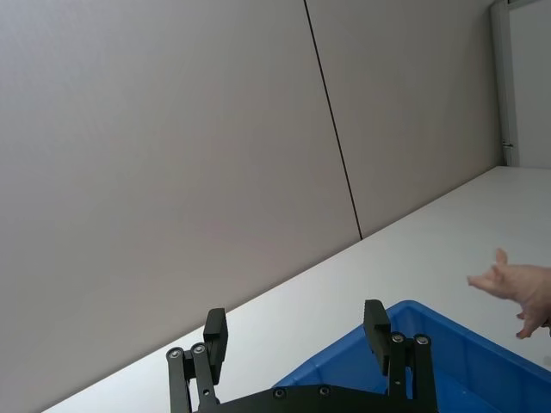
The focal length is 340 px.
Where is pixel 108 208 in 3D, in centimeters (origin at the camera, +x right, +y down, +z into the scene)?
(-22.3, 1.0, 44.9)

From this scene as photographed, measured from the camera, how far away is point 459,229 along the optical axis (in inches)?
23.06

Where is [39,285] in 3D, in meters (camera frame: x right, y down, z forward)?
(-0.298, 0.105, 0.421)

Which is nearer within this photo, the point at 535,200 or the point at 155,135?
the point at 155,135

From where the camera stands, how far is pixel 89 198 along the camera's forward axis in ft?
1.438

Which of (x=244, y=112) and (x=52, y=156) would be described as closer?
(x=52, y=156)

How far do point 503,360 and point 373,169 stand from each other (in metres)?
0.422

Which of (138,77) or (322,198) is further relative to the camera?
(322,198)

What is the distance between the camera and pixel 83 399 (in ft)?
1.446

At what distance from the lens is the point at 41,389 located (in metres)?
0.440

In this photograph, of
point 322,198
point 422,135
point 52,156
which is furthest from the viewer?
point 422,135

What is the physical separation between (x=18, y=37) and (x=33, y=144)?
0.400ft

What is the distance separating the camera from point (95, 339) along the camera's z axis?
46.3 centimetres

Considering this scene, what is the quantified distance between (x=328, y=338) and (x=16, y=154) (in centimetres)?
44.2

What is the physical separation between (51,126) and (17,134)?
3.6 cm

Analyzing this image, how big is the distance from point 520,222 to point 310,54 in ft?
1.445

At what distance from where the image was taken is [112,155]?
0.445 meters

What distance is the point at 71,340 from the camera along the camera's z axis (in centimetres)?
44.8

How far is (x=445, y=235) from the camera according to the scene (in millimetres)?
581

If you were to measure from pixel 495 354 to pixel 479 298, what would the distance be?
0.586 ft

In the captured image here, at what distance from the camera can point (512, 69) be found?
0.665 metres

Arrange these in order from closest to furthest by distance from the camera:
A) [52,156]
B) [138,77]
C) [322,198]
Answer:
[52,156] → [138,77] → [322,198]

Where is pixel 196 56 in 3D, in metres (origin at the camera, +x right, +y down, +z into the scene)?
(-0.113, -0.204, 0.475)
